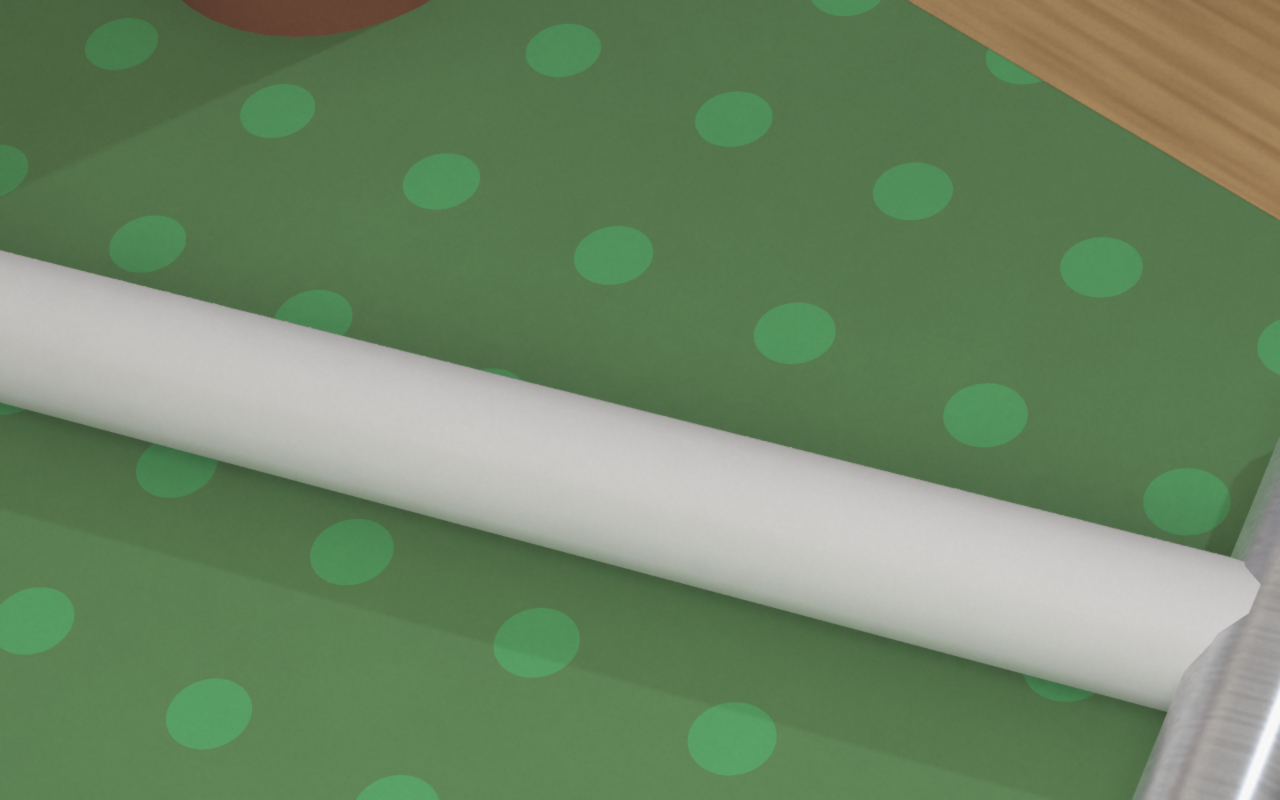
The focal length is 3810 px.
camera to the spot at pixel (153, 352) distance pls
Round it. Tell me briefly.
24 inches.

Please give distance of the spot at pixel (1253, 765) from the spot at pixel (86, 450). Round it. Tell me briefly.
~8 inches

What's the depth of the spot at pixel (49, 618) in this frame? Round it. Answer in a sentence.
I'd say 24 inches.

